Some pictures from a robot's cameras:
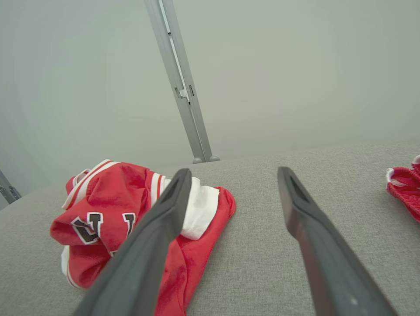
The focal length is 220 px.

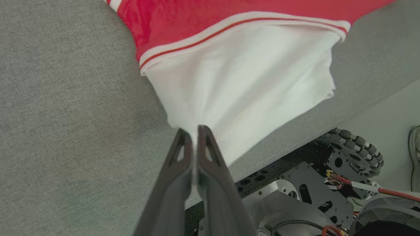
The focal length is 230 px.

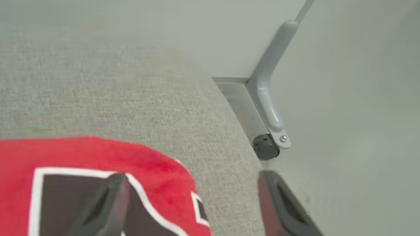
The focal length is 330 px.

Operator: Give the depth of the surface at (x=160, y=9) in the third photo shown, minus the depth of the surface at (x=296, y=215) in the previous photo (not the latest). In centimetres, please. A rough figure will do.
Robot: 14 centimeters.
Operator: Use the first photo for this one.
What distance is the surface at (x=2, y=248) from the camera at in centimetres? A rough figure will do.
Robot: 38 centimeters.
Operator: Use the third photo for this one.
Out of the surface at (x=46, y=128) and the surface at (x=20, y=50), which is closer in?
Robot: The surface at (x=46, y=128).
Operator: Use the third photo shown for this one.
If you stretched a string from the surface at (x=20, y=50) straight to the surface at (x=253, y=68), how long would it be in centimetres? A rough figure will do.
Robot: 63 centimeters.
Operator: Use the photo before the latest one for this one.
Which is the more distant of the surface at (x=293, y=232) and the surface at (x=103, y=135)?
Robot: The surface at (x=293, y=232).
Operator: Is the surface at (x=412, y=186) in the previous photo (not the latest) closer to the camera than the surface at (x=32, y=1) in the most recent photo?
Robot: No.
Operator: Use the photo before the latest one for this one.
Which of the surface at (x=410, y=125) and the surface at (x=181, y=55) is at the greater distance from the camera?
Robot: The surface at (x=410, y=125).
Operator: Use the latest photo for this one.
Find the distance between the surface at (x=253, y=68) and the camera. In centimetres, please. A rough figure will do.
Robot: 82 centimeters.
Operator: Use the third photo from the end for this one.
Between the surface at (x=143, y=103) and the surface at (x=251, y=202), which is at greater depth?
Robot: The surface at (x=143, y=103).
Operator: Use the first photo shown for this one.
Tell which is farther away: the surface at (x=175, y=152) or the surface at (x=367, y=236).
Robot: The surface at (x=175, y=152).
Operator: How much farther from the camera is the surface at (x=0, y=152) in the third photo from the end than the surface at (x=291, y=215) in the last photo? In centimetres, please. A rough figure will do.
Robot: 94 centimeters.
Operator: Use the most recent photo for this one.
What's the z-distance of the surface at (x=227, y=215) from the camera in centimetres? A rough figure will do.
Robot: 20 centimeters.
